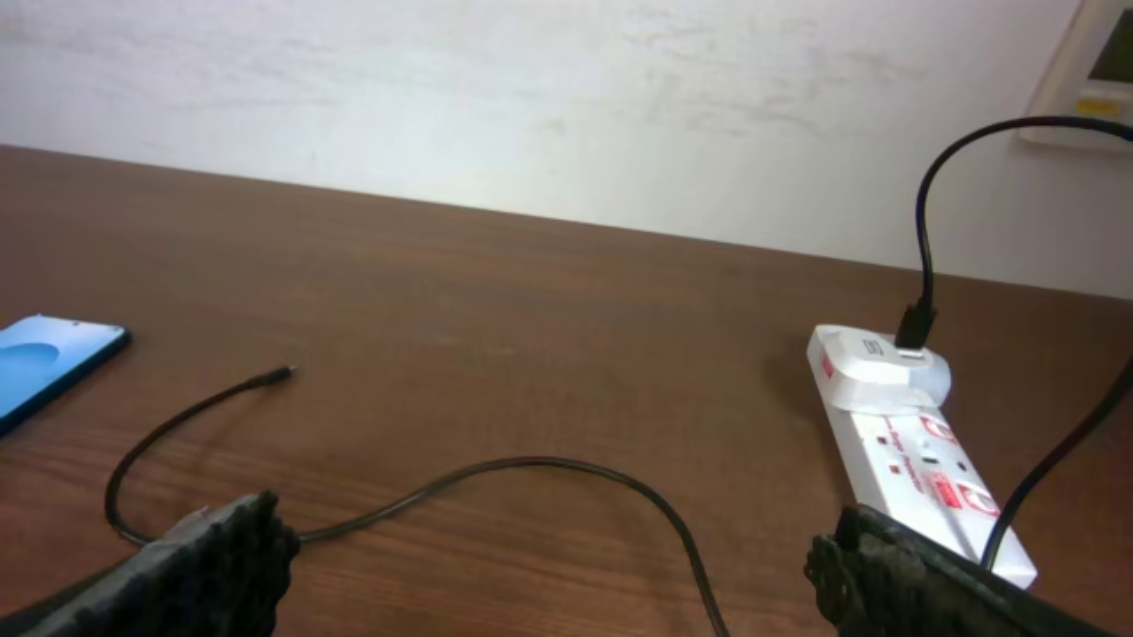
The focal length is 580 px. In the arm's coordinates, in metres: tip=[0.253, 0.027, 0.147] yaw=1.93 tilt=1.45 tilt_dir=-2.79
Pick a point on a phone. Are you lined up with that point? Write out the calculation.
Phone: pixel (53, 347)
Going straight down, the gripper lands: below the picture
Offset right in the picture ~ -0.307 m
Offset up in the picture ~ 0.227 m
Picture right, in the arm's axes = (cos(yaw), sin(yaw)) = (cos(1.93), sin(1.93)) = (-0.352, 0.936)
Picture up, in the arm's axes = (-sin(yaw), cos(yaw)) = (-0.936, -0.352)
Move = offset right * picture right + offset up * picture up = -0.307 * (-0.352, 0.936) + 0.227 * (-0.936, -0.352) = (-0.104, -0.367) m
New position = tip + move = (0.253, 0.027) + (-0.104, -0.367) = (0.149, -0.340) m
Distance to move = sqrt((-0.104)**2 + (-0.367)**2) = 0.381 m
Lined up (within 0.02 m)? 0.381 >= 0.02, so no
